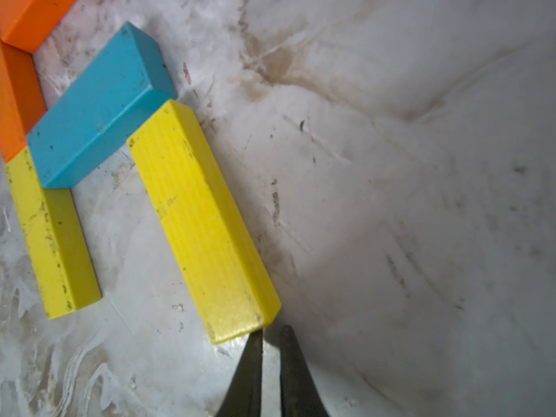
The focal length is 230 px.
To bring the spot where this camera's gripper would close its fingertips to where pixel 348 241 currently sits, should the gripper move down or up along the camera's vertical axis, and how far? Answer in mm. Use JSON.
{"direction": "up", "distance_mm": 39}

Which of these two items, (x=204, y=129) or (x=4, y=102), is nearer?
(x=204, y=129)

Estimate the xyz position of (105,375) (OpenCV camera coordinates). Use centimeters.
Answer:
(-10.5, 9.4, 14.0)

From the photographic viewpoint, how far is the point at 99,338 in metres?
0.139

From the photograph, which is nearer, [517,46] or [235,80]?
[517,46]

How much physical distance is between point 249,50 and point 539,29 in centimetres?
8.8

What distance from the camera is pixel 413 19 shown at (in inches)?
2.90

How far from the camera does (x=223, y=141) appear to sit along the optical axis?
10.0 cm

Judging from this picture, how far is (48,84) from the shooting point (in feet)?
0.443

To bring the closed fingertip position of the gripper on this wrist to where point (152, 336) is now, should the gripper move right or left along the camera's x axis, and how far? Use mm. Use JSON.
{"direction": "left", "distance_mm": 65}

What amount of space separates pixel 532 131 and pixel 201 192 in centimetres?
10.4

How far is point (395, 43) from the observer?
0.076 metres

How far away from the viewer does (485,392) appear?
0.250ft

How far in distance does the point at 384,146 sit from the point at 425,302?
50 mm

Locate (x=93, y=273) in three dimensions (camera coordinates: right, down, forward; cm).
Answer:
(-10.7, 3.5, 13.3)

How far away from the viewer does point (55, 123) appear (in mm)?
114

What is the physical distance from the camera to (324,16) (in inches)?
3.24

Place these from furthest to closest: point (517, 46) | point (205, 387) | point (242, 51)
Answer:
point (205, 387) → point (242, 51) → point (517, 46)

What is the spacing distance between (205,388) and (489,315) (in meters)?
0.120

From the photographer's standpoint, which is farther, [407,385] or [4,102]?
[4,102]

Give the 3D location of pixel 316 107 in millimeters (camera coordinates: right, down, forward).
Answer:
(14, -35, 86)

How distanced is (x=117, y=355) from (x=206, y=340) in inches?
2.64

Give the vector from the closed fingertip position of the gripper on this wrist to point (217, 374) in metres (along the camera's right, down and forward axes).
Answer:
(-0.027, 0.024, 0.016)

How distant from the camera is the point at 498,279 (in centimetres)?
7.3

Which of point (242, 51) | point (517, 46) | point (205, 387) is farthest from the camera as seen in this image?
point (205, 387)

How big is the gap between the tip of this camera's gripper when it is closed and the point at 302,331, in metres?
0.012

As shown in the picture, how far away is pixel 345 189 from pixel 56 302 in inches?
6.37
